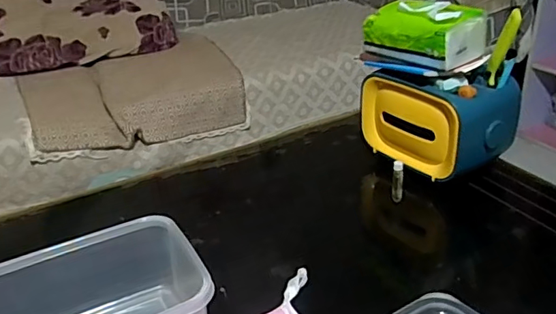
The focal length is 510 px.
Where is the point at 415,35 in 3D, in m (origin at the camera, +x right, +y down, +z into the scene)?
(0.185, -0.163, 0.691)

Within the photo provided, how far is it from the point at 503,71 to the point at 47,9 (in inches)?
55.83

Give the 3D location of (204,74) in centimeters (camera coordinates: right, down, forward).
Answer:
(-20.9, -23.4, 146.0)

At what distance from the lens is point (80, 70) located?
1.540 meters

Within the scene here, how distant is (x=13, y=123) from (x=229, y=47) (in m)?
0.769

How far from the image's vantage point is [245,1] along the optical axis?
2165 mm

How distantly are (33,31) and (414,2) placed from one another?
125.0cm

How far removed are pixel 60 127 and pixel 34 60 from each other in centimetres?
43.6

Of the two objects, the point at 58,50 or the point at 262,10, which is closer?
the point at 58,50

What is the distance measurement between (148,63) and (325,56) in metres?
0.544

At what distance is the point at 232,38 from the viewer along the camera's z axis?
1.851m

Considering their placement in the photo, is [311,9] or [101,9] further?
[311,9]

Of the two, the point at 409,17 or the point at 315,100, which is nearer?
the point at 409,17

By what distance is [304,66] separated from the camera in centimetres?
154.7

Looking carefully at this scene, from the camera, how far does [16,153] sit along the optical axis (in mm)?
1155

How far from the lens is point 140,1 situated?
66.04 inches

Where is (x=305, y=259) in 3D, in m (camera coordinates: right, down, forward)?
(0.043, 0.159, 0.802)

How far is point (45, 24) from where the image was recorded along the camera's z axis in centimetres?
158.0

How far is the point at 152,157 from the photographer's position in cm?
132.5

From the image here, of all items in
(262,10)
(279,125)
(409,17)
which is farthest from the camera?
(262,10)

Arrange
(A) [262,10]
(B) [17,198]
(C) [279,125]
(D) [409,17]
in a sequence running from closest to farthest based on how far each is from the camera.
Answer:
(D) [409,17], (B) [17,198], (C) [279,125], (A) [262,10]

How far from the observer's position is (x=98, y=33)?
5.150 ft

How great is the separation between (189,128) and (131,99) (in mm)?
168
